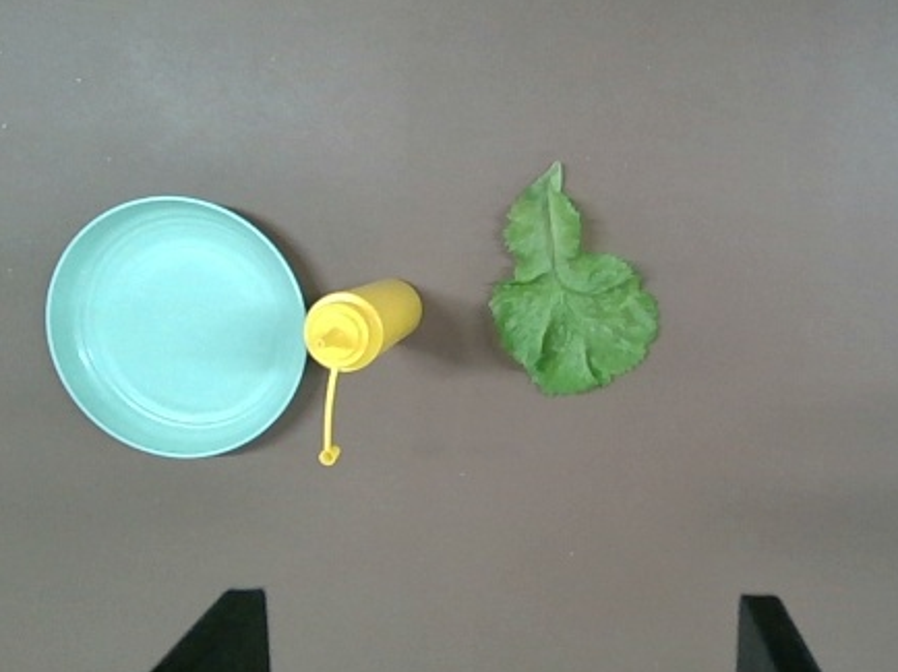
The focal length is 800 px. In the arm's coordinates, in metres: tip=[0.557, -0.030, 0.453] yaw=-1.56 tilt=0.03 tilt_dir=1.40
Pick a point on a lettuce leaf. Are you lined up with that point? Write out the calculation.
Lettuce leaf: at (574, 313)
Where the gripper would land: (561, 336)
Gap right in the image ≈ 0.009 m
Gap up in the image ≈ 0.017 m
Image right, in the arm's axes = (cos(yaw), sin(yaw)) = (cos(-1.56), sin(-1.56)) = (0.011, -1.000)
Image up, in the arm's axes = (-sin(yaw), cos(yaw)) = (1.000, 0.011)
Move = gap right × image right + gap up × image up = 0.009 × (0.011, -1.000) + 0.017 × (1.000, 0.011) = (0.017, -0.009) m
New position = tip + move = (0.557, -0.030) + (0.017, -0.009) = (0.574, -0.039) m
Distance to move = √(0.017² + (-0.009)²) = 0.019 m
Lined up (within 0.02 m)? 0.019 < 0.02, so yes
